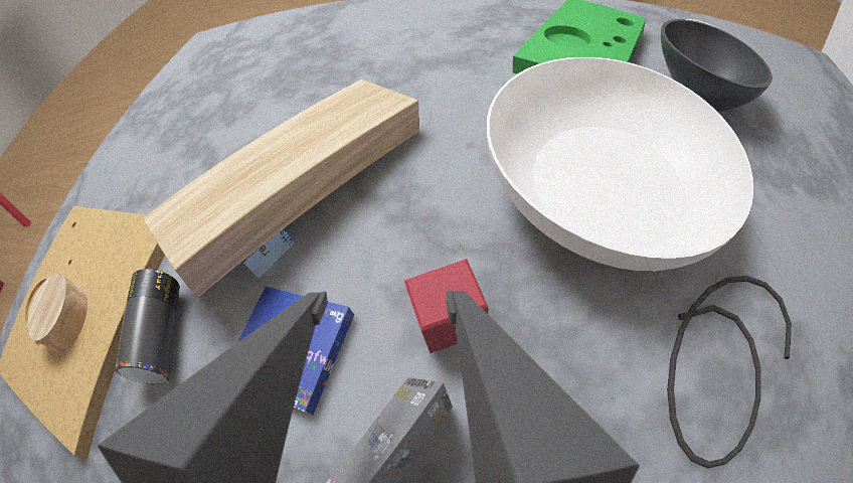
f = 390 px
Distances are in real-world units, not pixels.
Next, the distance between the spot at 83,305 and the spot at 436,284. Around 0.253 metres
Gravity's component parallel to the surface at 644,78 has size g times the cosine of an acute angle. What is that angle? Around 9 deg
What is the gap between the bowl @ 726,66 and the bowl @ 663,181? Around 0.037 metres
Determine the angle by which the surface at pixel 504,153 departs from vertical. Around 39 deg
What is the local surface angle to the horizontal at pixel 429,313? Around 0 deg
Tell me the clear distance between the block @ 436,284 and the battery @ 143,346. Around 0.141 metres
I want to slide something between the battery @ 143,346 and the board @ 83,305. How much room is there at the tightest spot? Around 0.010 metres
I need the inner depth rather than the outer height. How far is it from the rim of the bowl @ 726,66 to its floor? Around 0.042 metres
